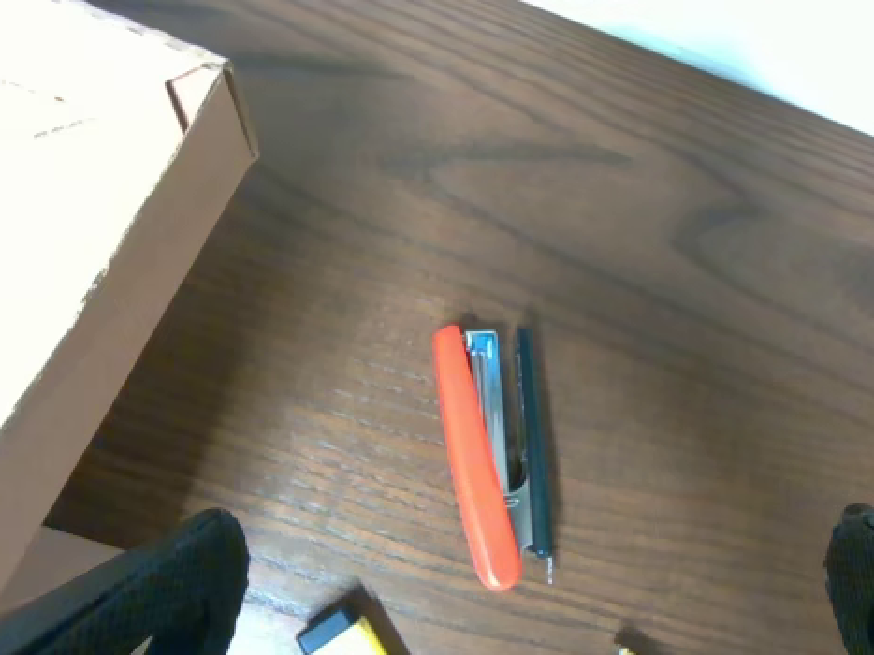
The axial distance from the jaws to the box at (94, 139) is 4.2 inches.
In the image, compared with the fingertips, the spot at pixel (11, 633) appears lower.
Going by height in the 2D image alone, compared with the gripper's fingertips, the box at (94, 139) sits higher.
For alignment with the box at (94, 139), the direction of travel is left.
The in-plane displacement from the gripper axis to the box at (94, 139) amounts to 4.9 inches left and 2.0 inches up.
